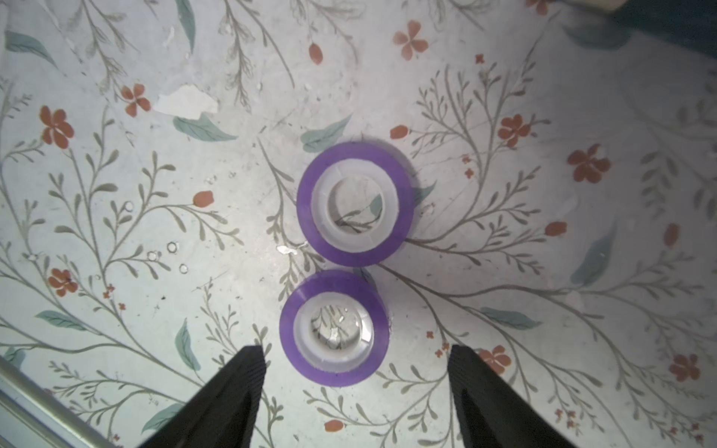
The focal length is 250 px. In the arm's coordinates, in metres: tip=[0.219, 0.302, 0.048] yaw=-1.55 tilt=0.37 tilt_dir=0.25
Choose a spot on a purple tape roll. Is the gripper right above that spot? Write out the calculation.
Purple tape roll: pixel (332, 280)
Going straight down, the gripper lands at: (362, 320)
Gap right in the image ≈ -0.016 m
Gap up in the image ≈ 0.019 m
Image right, in the arm's axes = (cos(yaw), sin(yaw)) = (cos(-1.55), sin(-1.55)) = (0.021, -1.000)
Image up, in the arm's axes = (-sin(yaw), cos(yaw)) = (1.000, 0.021)
Move = gap right · image right + gap up · image up = -0.016 · (0.021, -1.000) + 0.019 · (1.000, 0.021) = (0.019, 0.016) m
New position = tip + move = (0.219, 0.302) + (0.019, 0.016) = (0.238, 0.318) m
Distance to move = √(0.019² + 0.016²) = 0.025 m
Lined up (within 0.02 m)? 0.025 ≥ 0.02, so no
